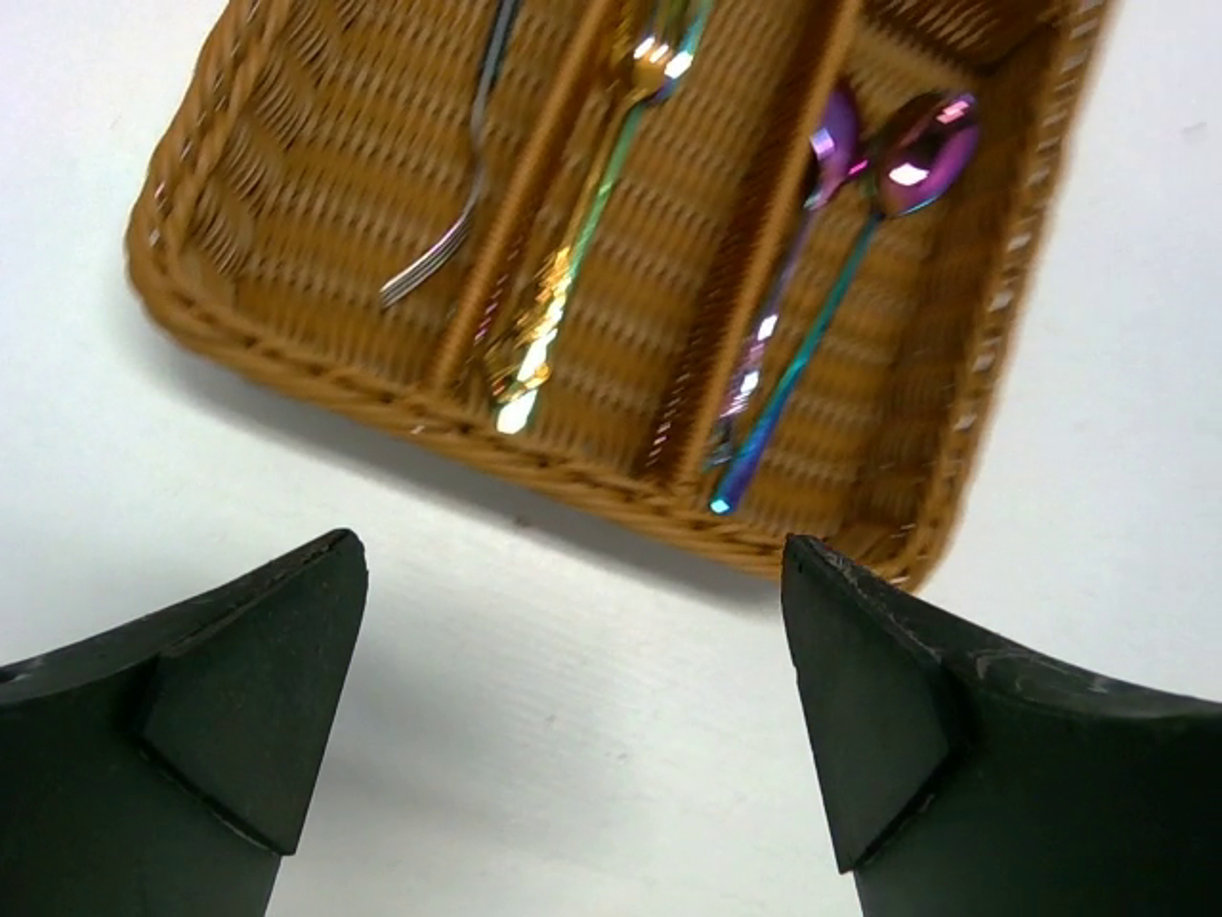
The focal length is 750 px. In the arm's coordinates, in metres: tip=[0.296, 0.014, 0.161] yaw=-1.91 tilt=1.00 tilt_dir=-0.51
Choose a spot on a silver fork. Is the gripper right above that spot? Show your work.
Silver fork: at (445, 241)
Going straight down, the gripper lands at: (489, 542)
Gap right in the image ≈ -0.020 m
Gap up in the image ≈ 0.112 m
Image right, in the arm's axes = (cos(yaw), sin(yaw)) = (cos(-1.91), sin(-1.91)) = (-0.333, -0.943)
Image up, in the arm's axes = (-sin(yaw), cos(yaw)) = (0.943, -0.333)
Move = gap right × image right + gap up × image up = -0.020 × (-0.333, -0.943) + 0.112 × (0.943, -0.333) = (0.112, -0.018) m
Target = tip + move = (0.296, 0.014) + (0.112, -0.018) = (0.408, -0.004) m
Distance to move = √(0.112² + (-0.018)²) = 0.113 m
Lined up (within 0.02 m)? 0.113 ≥ 0.02, so no
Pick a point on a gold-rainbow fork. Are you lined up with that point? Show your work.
Gold-rainbow fork: at (573, 249)
Going straight down, the gripper lands at: (489, 542)
Gap right in the image ≈ 0.030 m
Gap up in the image ≈ 0.117 m
Image right, in the arm's axes = (cos(yaw), sin(yaw)) = (cos(-1.91), sin(-1.91)) = (-0.333, -0.943)
Image up, in the arm's axes = (-sin(yaw), cos(yaw)) = (0.943, -0.333)
Move = gap right × image right + gap up × image up = 0.030 × (-0.333, -0.943) + 0.117 × (0.943, -0.333) = (0.100, -0.067) m
Target = tip + move = (0.296, 0.014) + (0.100, -0.067) = (0.396, -0.053) m
Distance to move = √(0.100² + (-0.067)²) = 0.120 m
Lined up (within 0.02 m)? 0.120 ≥ 0.02, so no
